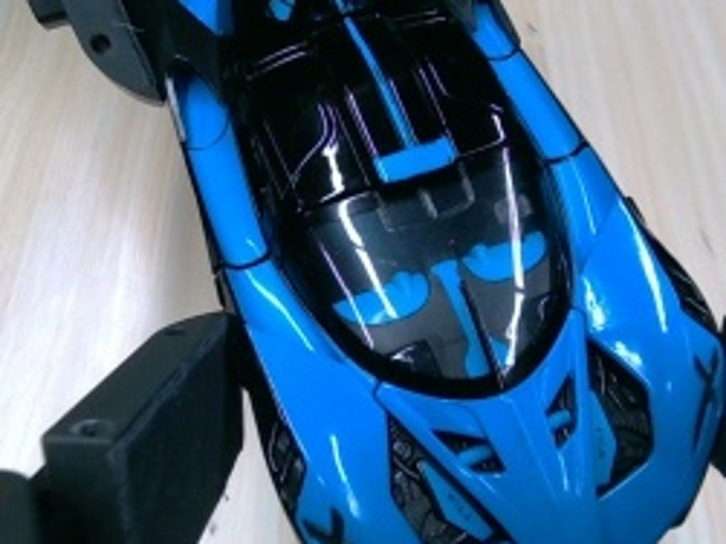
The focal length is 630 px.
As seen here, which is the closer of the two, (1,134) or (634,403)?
(634,403)

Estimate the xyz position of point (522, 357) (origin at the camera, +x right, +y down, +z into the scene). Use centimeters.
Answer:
(1.9, 1.0, 7.3)

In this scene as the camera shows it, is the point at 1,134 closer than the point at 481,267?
No

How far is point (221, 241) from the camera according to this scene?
88 millimetres

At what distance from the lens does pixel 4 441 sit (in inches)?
6.91

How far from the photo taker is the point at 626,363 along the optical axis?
75 millimetres

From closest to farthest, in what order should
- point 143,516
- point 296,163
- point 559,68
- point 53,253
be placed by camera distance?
point 143,516 → point 296,163 → point 53,253 → point 559,68

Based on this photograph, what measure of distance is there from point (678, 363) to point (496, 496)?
0.028m

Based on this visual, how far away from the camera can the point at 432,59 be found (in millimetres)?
85

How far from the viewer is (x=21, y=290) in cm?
19.7

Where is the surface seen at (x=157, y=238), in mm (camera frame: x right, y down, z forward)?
(-66, -11, 210)

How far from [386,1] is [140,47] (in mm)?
45

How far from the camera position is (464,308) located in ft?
0.246

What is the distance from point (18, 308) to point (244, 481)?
0.281 ft

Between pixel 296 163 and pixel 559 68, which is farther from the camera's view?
pixel 559 68

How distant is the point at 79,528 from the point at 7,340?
14.9cm

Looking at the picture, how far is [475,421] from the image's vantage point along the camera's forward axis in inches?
2.82

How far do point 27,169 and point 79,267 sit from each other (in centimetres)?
4.3

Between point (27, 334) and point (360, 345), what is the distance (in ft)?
0.496

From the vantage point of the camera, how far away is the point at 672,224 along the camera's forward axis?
0.771 feet

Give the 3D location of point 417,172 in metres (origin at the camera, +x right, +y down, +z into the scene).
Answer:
(0.007, -0.012, 0.079)

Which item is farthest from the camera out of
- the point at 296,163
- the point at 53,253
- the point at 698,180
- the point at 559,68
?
the point at 559,68

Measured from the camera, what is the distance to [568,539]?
70 millimetres
